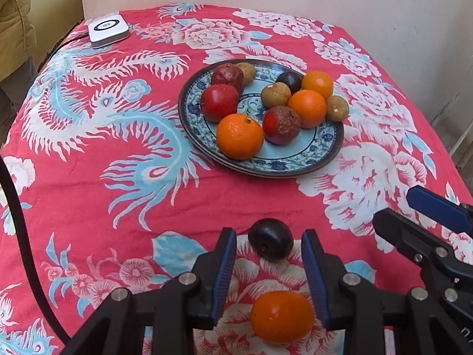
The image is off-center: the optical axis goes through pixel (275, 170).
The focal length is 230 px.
### xyz of the glossy dark plum relative to the camera, in meters, axes x right, y down, z forward.
(0.003, 0.036, 0.128)

